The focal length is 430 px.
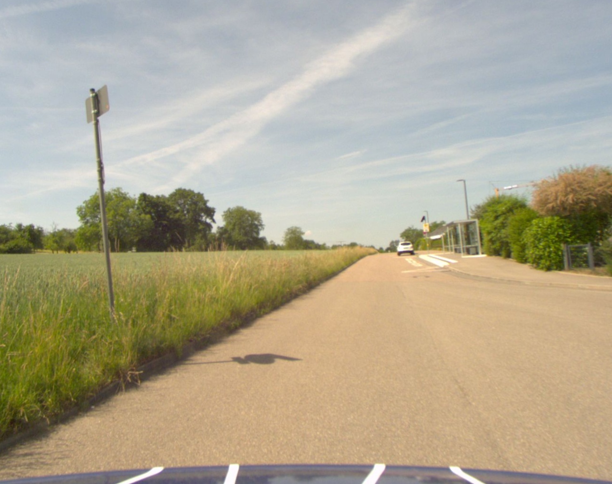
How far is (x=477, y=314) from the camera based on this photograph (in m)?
10.9

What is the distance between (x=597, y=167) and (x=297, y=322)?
16822 mm

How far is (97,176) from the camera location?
5068mm

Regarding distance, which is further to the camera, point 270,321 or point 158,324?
point 270,321

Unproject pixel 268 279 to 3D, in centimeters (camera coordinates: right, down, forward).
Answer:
(-109, 99, 1131)

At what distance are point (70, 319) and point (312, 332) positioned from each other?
4720 mm

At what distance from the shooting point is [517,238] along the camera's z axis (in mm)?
24123

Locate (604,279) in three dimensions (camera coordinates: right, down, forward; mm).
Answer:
(10726, 1406, 18070)

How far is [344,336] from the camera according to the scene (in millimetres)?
8215

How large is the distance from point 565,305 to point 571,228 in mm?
8838

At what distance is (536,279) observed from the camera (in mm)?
19017

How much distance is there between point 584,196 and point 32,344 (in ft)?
67.6

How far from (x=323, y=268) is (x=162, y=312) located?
45.4 feet

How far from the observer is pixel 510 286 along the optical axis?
59.3 feet

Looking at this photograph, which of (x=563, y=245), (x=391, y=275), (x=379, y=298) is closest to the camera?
(x=379, y=298)

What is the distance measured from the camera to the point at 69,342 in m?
4.59

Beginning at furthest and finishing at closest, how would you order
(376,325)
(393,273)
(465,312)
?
(393,273) → (465,312) → (376,325)

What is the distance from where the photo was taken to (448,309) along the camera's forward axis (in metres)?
11.8

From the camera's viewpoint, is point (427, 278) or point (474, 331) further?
point (427, 278)

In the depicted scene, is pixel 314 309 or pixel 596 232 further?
pixel 596 232

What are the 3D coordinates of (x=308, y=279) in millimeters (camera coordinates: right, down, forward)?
(-84, 1430, 16529)

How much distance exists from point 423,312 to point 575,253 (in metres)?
12.2

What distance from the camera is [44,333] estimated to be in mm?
4431
